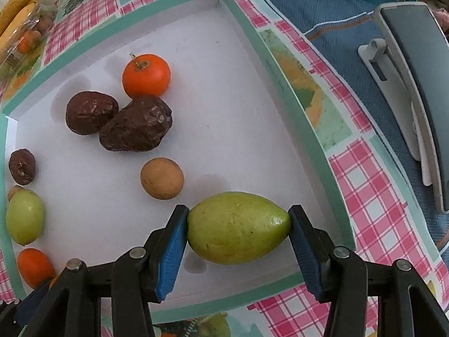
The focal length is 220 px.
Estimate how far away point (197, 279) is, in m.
0.12
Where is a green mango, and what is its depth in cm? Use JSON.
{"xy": [238, 232], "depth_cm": 9.6}
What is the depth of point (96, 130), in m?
0.14
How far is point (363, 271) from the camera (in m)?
0.06
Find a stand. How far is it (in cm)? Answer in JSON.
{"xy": [402, 109], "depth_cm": 13.8}
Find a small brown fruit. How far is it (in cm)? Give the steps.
Location: (162, 178)
Edge pixels: (146, 162), (178, 194)
Size in pixels = sqrt((178 - 146)^2 + (194 - 162)^2) = 45 px
Actual size: about 2.6 cm
Distance from the camera = focal length * actual size / size in pixels = 220 * 2.6 / 45 = 12.7 cm
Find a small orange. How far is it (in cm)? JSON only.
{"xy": [146, 76], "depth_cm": 13.1}
